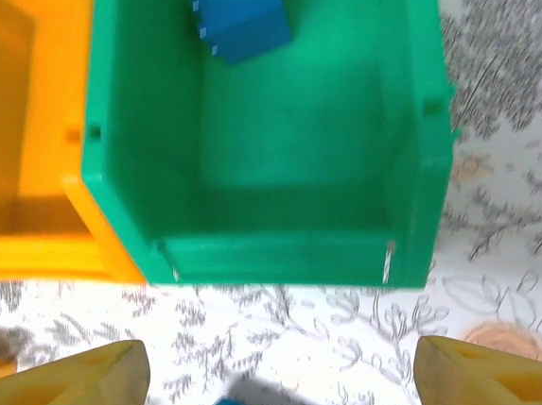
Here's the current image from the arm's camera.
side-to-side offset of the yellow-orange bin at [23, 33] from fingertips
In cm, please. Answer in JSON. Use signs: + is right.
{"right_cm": -16.1}
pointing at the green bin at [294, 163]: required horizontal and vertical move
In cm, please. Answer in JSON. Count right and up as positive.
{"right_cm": 0.9, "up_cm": 1.5}
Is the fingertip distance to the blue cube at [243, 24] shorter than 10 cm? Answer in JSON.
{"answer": false}
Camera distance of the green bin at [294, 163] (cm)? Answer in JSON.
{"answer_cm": 19.1}
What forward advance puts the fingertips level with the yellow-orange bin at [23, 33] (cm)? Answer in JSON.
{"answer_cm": 19.2}
